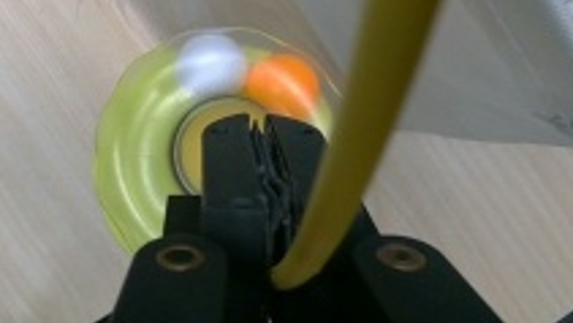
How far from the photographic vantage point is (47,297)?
33.5cm

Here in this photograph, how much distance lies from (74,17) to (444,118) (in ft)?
0.678

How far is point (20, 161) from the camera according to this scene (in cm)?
32.5

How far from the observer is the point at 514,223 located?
0.384 meters

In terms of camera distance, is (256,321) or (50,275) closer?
(256,321)

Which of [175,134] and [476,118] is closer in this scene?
[175,134]

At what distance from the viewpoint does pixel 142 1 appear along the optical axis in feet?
1.081

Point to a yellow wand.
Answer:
(392, 33)

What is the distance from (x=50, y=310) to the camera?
336 millimetres

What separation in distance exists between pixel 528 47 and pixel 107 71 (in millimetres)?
228

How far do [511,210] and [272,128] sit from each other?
29.5 cm

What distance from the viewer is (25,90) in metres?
0.322

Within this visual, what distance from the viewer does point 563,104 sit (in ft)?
0.613

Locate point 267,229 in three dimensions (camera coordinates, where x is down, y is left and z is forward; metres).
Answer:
(0.010, 0.003, 0.086)

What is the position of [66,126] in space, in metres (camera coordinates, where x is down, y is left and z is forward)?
(-0.020, 0.127, 0.328)

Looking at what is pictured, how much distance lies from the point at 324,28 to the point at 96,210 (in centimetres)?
16.9

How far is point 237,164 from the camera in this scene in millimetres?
98

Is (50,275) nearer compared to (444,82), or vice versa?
(444,82)
